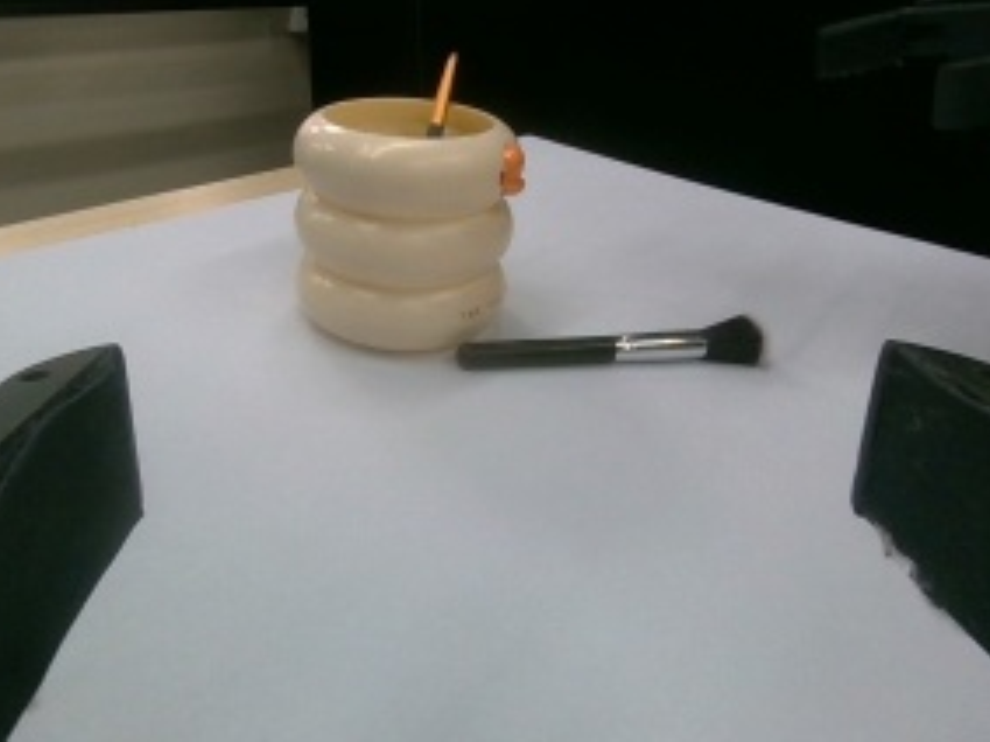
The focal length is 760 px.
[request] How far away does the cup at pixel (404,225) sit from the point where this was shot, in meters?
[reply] That's 0.322 meters.
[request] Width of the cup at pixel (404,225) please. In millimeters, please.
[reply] Best guess: 96 millimeters.
